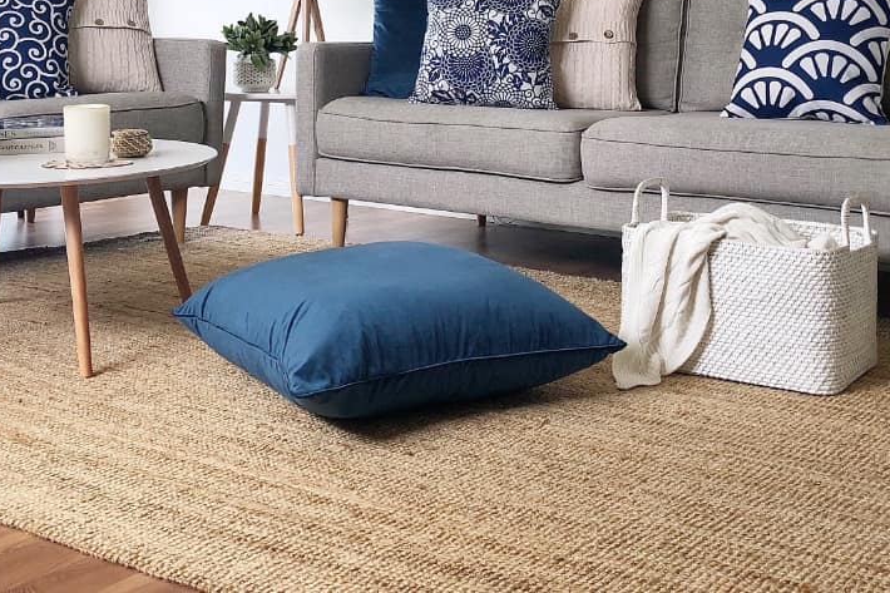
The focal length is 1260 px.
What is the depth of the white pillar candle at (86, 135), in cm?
262.3
